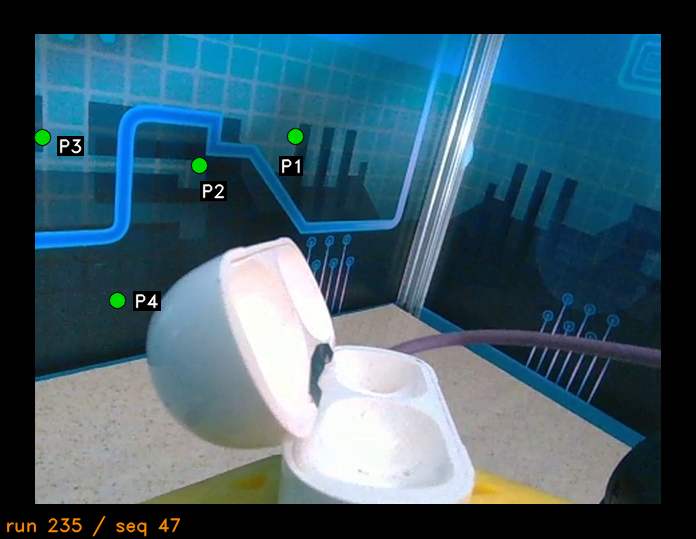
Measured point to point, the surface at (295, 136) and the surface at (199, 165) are 14.1 centimeters apart.
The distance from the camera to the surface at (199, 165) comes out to 62.1 centimeters.
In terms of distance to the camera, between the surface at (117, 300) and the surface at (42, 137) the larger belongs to the surface at (117, 300).
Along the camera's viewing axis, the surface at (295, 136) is 69.8 centimeters out.
